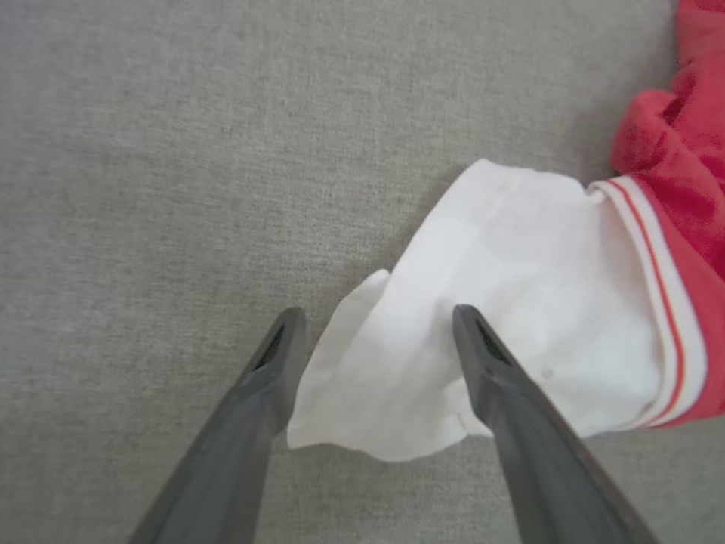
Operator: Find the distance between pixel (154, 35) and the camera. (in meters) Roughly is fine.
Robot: around 0.13m
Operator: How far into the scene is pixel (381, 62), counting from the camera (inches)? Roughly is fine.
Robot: around 6in
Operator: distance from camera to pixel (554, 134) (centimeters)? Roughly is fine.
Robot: around 15cm
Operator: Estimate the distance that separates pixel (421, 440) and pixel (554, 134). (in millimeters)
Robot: around 130mm
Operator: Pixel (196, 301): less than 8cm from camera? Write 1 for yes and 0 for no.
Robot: 0
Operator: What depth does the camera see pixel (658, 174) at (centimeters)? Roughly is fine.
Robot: around 12cm
